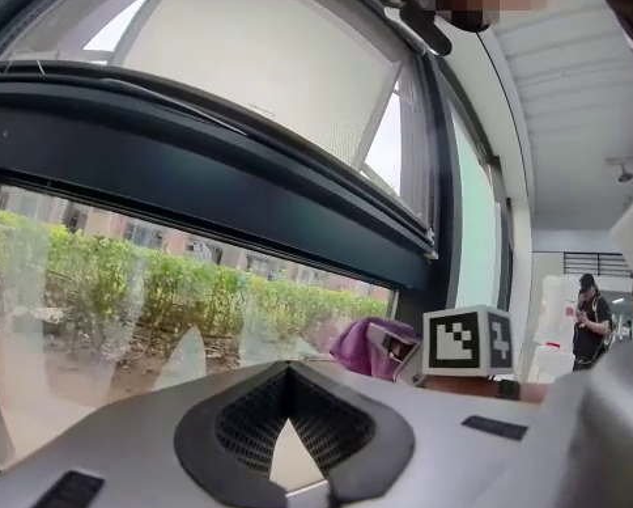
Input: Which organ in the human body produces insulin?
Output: The pancreas
Input: What's the camera's distance to the point at (410, 308)? Tell me briefly.
Output: Depth: 42.9 centimeters.
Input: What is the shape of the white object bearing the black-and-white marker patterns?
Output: It is shaped like a cube.
Input: Compare the depth of the point at (309, 211) and the dark crossbar at (196, 183). Which is farther? Tell me briefly.
Output: the point at (309, 211)
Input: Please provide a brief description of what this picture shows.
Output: A wide-angle view over a grey gripper shows a dark-framed window with greenery outside, a purple cloth beside a marker-covered block, and a person standing in the background.
Input: Tell me the distance between the dark crossbar at (196, 183) and the point at (217, 163). Answer in a sentence.
Output: It comes to 2.8 centimeters.
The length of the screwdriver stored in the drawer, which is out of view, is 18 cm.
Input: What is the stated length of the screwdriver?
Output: 18 cm
